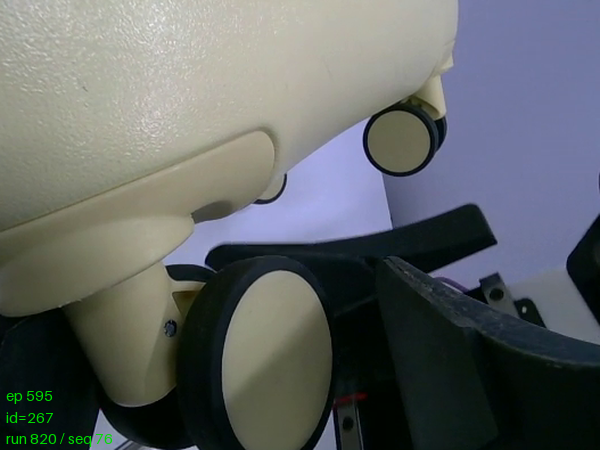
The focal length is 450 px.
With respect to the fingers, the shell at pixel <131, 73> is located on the left.
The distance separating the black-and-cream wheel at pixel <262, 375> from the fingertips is 1.8 inches.
